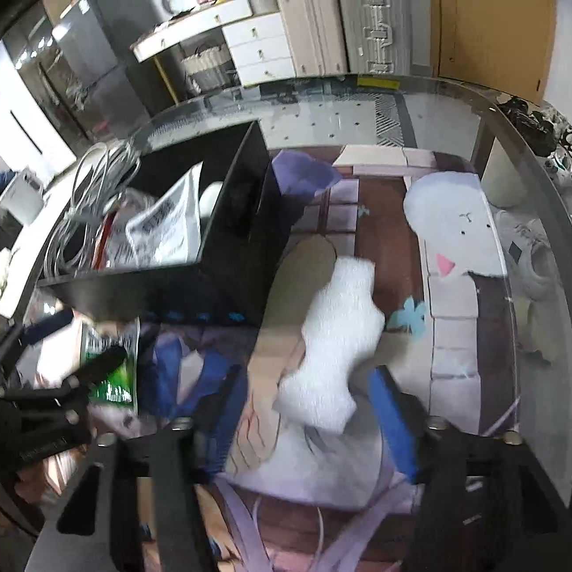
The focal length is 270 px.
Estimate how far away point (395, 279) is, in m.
0.165
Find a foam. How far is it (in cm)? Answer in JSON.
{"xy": [341, 328], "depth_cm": 15.2}
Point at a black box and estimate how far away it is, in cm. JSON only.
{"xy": [224, 288], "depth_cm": 12.0}
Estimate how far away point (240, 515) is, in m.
0.117
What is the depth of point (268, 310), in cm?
16.9
